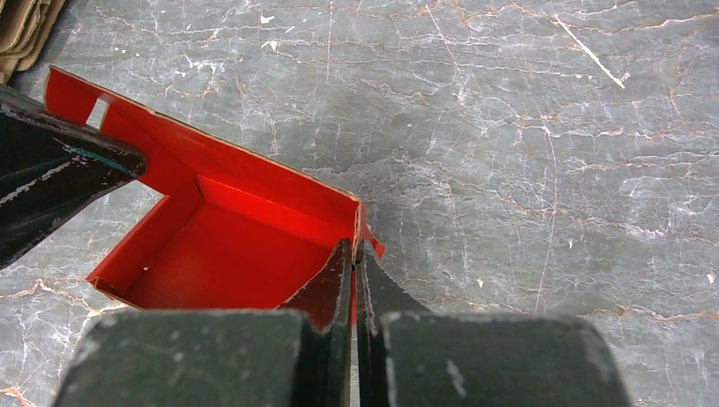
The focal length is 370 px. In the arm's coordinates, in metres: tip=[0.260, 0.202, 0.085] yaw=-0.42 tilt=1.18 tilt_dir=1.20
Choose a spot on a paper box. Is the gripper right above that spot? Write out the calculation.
Paper box: pixel (231, 243)
Where the gripper would land: (371, 268)
Error right in the image ~ -0.083 m
Error up in the image ~ 0.014 m
Image right, in the arm's axes = (cos(yaw), sin(yaw)) = (cos(-0.42), sin(-0.42)) = (0.913, -0.408)
Image up, in the arm's axes = (-sin(yaw), cos(yaw)) = (0.408, 0.913)
Move = error right * image right + error up * image up = -0.083 * (0.913, -0.408) + 0.014 * (0.408, 0.913) = (-0.070, 0.047) m
New position = tip + move = (0.260, 0.202) + (-0.070, 0.047) = (0.190, 0.249) m
Length of the move = sqrt((-0.070)**2 + 0.047**2) = 0.084 m
Lined up (within 0.02 m)? 0.084 >= 0.02, so no
